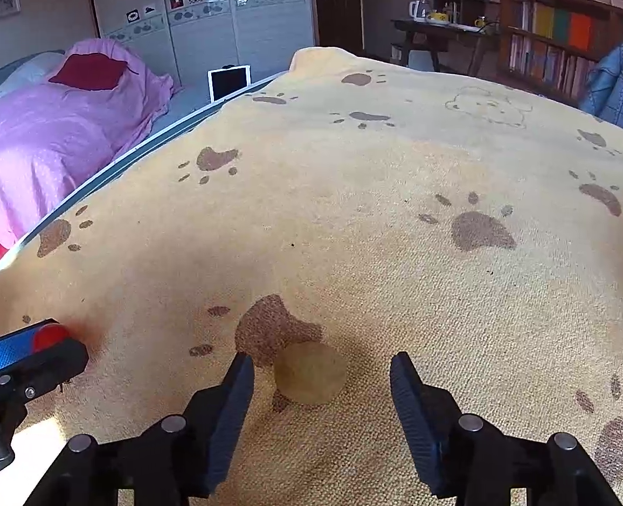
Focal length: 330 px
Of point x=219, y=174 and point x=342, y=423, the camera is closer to point x=342, y=423.
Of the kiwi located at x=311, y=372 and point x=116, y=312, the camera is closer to the kiwi located at x=311, y=372.
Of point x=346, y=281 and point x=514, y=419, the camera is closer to point x=514, y=419.
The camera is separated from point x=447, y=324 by 15.1 cm.
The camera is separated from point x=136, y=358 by 15.3 cm.
